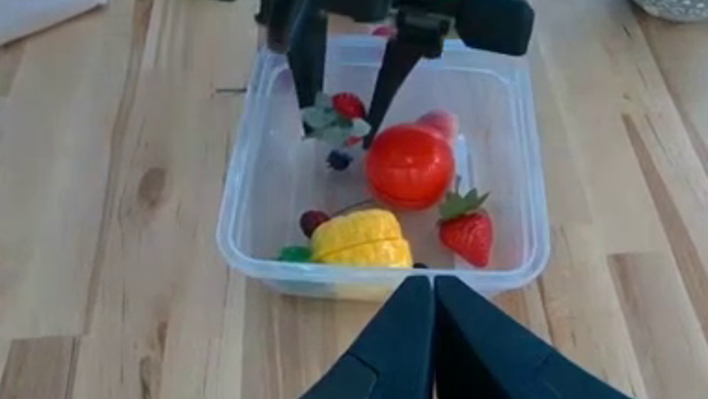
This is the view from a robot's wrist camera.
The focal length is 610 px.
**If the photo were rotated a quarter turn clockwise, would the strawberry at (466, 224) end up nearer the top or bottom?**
bottom

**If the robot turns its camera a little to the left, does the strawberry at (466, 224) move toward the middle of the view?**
no

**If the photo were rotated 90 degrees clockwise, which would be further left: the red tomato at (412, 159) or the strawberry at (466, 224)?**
the strawberry

